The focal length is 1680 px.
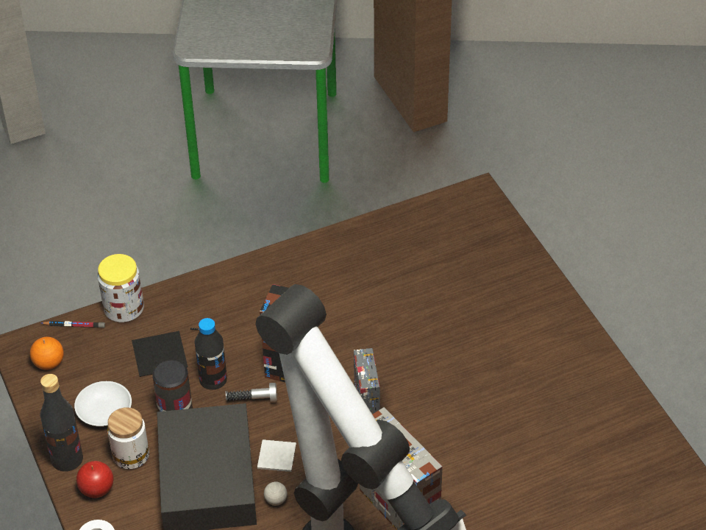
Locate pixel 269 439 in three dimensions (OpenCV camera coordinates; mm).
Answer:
(-158, 330, 3172)

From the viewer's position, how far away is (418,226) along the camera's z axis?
3551mm

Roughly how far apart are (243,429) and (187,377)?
0.145 m

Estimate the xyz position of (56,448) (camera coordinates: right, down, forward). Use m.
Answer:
(-0.542, 0.336, 3.077)

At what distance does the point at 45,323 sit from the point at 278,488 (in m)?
0.646

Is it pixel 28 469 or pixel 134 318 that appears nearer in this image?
pixel 134 318

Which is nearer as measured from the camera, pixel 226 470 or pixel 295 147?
pixel 226 470

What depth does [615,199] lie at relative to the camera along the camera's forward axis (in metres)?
4.867

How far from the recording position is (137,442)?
3078 millimetres

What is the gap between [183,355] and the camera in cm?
331.4

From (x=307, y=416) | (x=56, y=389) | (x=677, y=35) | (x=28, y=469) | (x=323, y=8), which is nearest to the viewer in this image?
(x=307, y=416)

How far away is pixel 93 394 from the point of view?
3.239 metres

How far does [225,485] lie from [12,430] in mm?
1455

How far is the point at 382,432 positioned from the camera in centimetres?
265.7

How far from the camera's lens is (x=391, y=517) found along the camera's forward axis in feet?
9.909

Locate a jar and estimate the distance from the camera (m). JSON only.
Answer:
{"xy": [128, 438], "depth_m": 3.062}

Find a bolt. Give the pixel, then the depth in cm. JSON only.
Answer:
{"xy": [255, 394], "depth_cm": 321.4}

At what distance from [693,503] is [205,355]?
3.096ft

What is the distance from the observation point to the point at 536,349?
3316mm
